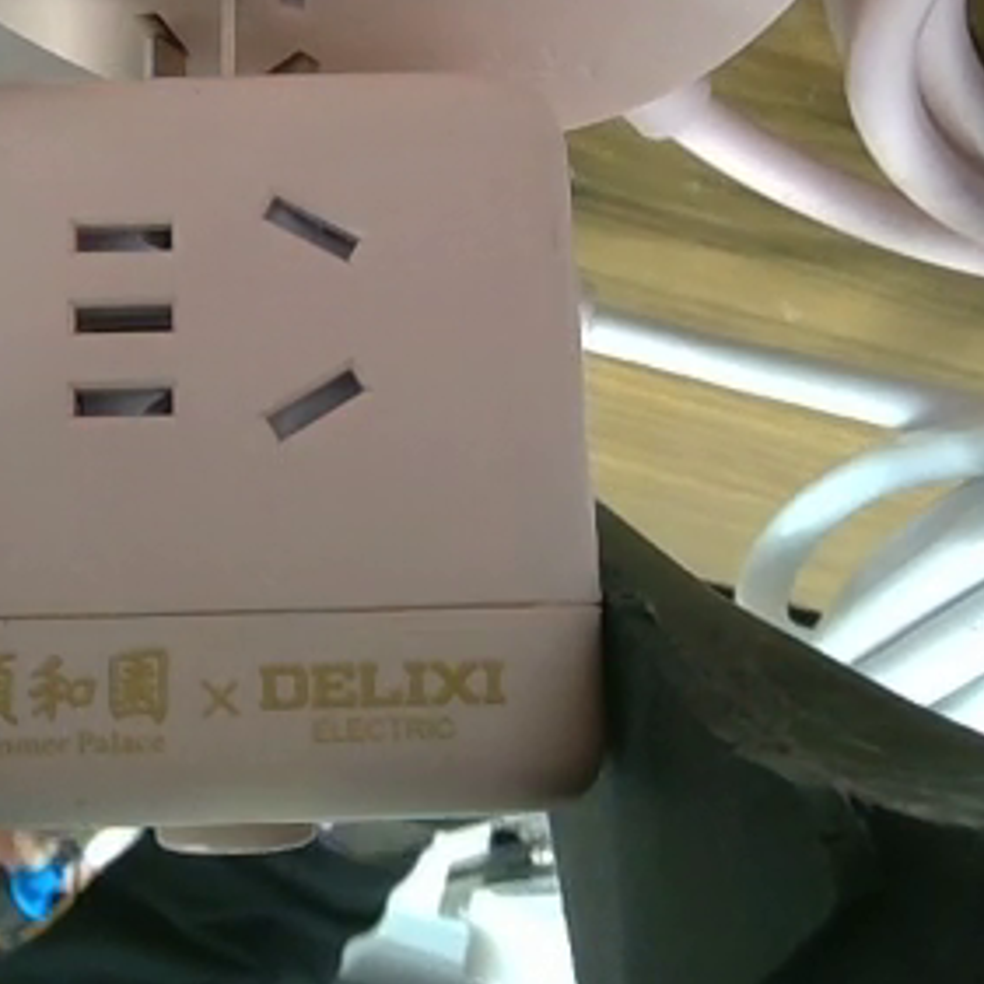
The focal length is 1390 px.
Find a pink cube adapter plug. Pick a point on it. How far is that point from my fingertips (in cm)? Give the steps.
Where the fingertips would meet: at (248, 508), depth ≈ 14.9 cm
Pink cube adapter plug: at (232, 425), depth ≈ 11.0 cm
Ahead = object depth - fingertip depth = 11.0 - 14.9 = -3.9 cm
Right of the fingertips ≈ 0.0 cm
Down from the fingertips ≈ -1.2 cm
Straight-line distance = √(ahead² + right² + down²) = √((-3.9)² + 0.0² + (-1.2)²) = 4.1 cm
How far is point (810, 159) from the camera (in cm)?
18.5
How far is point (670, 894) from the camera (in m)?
0.09
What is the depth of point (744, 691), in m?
0.09
